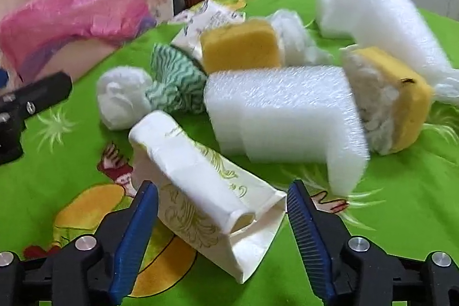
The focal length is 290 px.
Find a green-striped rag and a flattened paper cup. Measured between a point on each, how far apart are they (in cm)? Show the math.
Green-striped rag: pixel (173, 83), depth ≈ 20.6 cm
Flattened paper cup: pixel (207, 197), depth ≈ 11.3 cm
Difference across the image ≈ 6.3 cm
Depth difference = 20.6 − 11.3 = 9.3 cm
Total distance = √(difference across the image² + depth difference²) = √(6.3² + 9.3²) = 11.2 cm
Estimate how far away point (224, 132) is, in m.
0.173
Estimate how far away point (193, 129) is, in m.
0.218
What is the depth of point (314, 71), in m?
0.164
